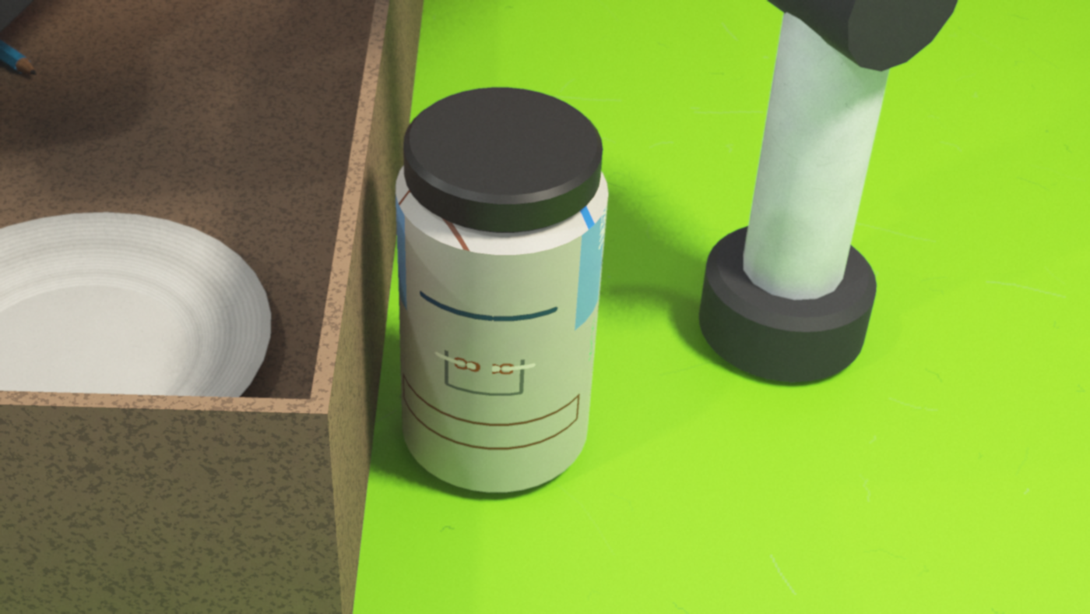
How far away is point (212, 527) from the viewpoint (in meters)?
0.452

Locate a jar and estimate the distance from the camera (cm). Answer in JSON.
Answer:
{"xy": [498, 285], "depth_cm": 48.8}

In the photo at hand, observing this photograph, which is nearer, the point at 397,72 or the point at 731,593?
the point at 731,593

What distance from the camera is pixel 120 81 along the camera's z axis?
2.466 feet

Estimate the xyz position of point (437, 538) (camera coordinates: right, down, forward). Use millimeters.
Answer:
(-39, 83, 544)

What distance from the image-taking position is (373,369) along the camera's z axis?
570 millimetres

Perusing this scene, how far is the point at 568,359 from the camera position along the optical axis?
52.4cm

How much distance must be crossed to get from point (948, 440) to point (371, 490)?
22.5 centimetres

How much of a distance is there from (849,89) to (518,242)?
0.139 meters

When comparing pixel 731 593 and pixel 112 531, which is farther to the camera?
pixel 731 593

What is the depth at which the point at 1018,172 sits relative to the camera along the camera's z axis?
73.1cm

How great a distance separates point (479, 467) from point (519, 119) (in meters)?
0.129

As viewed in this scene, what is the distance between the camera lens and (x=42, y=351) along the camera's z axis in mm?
598

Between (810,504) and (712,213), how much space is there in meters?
0.177

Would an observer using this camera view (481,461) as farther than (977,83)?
No

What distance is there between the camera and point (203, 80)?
0.755 meters

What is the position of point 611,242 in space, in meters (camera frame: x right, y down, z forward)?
(0.030, -0.029, 0.676)

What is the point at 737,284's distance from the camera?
60.3 centimetres
